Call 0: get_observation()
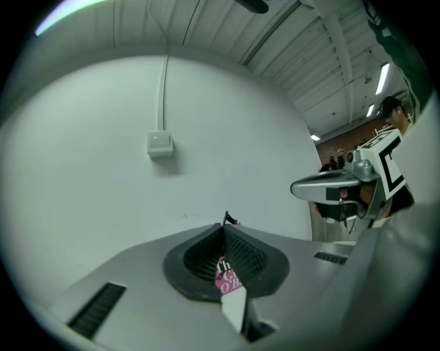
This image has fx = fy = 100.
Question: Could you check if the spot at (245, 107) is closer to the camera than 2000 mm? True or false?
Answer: true

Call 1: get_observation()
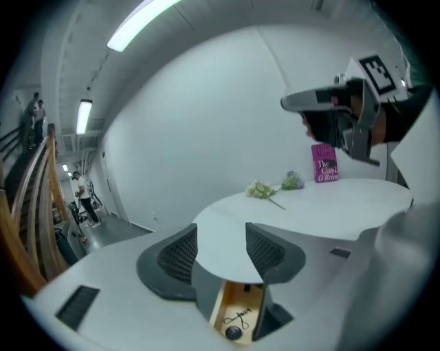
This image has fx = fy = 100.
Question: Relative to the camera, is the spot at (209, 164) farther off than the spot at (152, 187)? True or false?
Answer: false

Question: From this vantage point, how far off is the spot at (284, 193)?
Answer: 536 mm

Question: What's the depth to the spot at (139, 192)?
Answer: 1319 mm

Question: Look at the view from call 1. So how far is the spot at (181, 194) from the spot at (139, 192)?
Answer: 883 mm

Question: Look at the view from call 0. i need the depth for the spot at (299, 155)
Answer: 846 mm

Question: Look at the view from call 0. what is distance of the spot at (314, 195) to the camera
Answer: 124 mm

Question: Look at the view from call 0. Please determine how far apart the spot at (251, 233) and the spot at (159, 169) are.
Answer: 357 mm

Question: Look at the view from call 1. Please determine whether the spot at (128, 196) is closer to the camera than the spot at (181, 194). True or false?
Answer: false

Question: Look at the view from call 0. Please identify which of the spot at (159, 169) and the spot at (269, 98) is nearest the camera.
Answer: the spot at (159, 169)

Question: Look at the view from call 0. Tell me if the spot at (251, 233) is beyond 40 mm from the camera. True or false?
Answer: true

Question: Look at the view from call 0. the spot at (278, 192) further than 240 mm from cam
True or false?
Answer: true

